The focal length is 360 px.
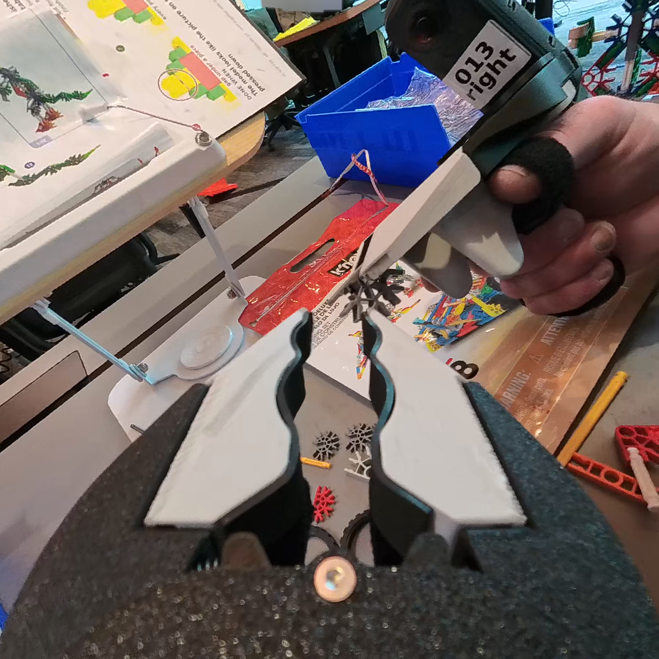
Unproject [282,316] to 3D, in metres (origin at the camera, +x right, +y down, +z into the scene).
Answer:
(-0.049, -0.013, 0.378)

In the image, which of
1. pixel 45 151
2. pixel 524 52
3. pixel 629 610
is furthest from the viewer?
pixel 45 151

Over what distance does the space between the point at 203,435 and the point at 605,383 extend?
0.242m

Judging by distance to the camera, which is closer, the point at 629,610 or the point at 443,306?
the point at 629,610

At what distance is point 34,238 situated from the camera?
0.777 ft

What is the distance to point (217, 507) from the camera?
64 millimetres

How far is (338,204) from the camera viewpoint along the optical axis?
545 millimetres

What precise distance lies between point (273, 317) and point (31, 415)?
13.22 inches

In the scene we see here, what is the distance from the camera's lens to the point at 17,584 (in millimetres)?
276

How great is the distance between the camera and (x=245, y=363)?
103 millimetres

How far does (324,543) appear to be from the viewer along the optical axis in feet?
0.688

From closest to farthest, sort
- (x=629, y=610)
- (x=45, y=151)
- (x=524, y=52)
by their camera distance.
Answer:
(x=629, y=610) → (x=524, y=52) → (x=45, y=151)

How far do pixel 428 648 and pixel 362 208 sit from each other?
0.492 m

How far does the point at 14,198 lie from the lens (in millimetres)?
248

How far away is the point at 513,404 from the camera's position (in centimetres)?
21.2

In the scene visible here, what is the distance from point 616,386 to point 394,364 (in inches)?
7.33

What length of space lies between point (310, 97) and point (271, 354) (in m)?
3.029

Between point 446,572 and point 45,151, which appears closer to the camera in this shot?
point 446,572

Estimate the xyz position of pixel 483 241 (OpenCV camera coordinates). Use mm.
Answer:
(68, -38, 157)

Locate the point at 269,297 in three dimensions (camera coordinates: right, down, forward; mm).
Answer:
(-69, -37, 419)

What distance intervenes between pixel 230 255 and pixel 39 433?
327 mm

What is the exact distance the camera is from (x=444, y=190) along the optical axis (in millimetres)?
144

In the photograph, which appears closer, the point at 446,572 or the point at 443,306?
the point at 446,572
